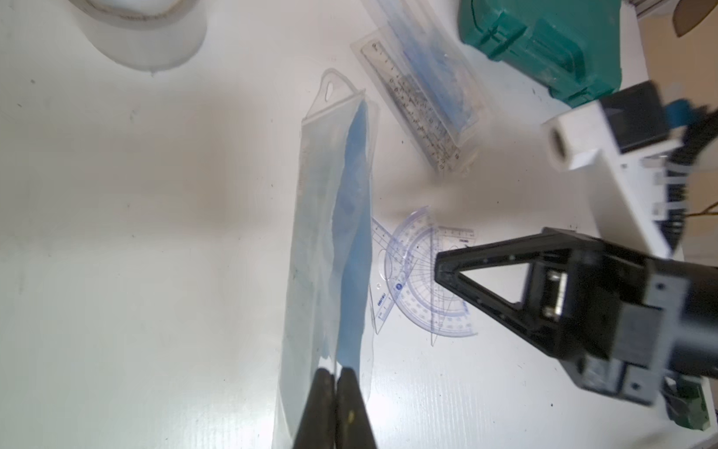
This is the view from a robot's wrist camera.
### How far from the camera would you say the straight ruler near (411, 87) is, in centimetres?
I'd estimate 34.0 cm.

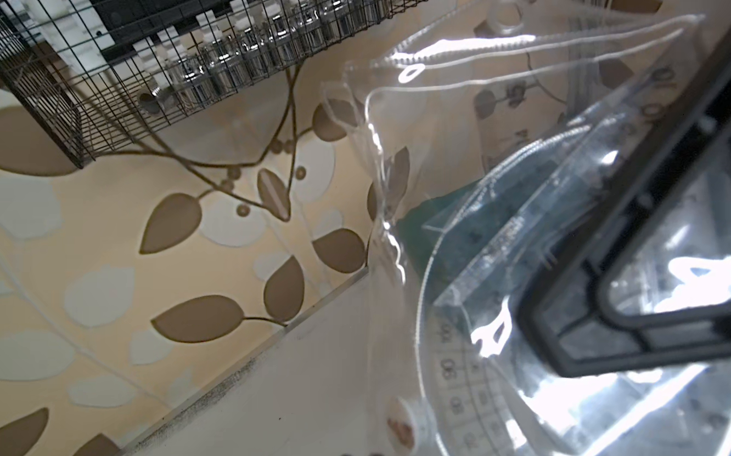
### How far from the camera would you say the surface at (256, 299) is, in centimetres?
I'd estimate 53.3 cm.

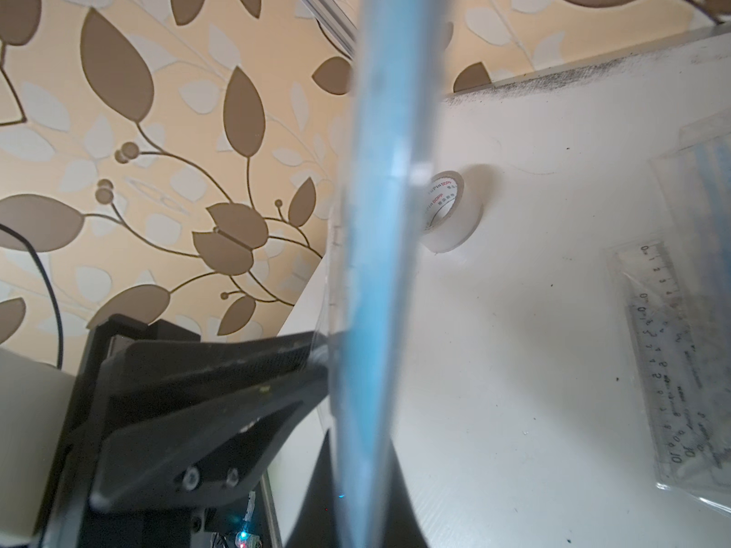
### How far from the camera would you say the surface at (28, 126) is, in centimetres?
I'd estimate 46.3 cm.

